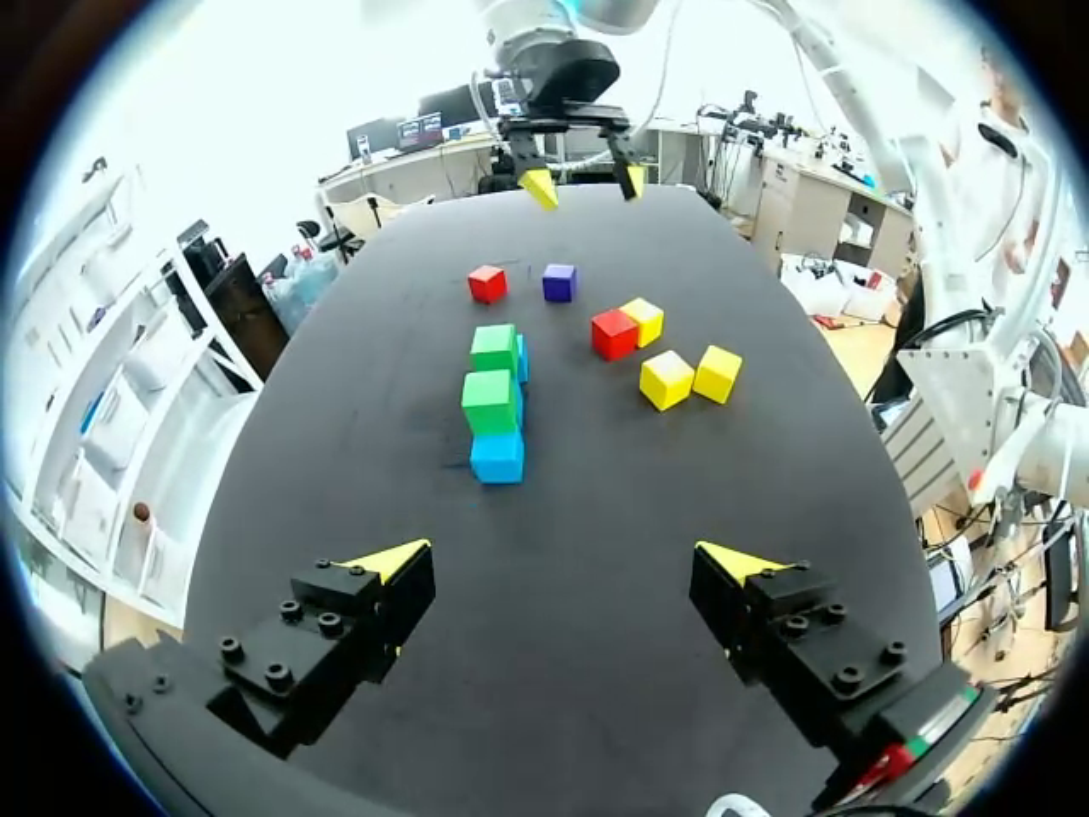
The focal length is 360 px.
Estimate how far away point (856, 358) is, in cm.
138.4
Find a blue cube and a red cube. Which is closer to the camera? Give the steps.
Blue cube: pixel (497, 458), depth ≈ 22.7 cm
Red cube: pixel (615, 332), depth ≈ 29.8 cm
Depths: 22.7 < 29.8
Answer: blue cube
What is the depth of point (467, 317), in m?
0.38
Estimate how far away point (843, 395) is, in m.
0.28
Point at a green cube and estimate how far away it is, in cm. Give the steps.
Pixel: (489, 400)
Edges: (487, 371), (491, 434)
Size in pixels = sqrt((491 - 487)^2 + (434 - 371)^2) = 63 px
Physical size ≈ 4.1 cm
Depth = focal length * physical size / size in pixels = 360 * 4.1 / 63 = 23.4 cm
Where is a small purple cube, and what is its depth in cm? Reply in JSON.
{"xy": [562, 276], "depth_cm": 35.6}
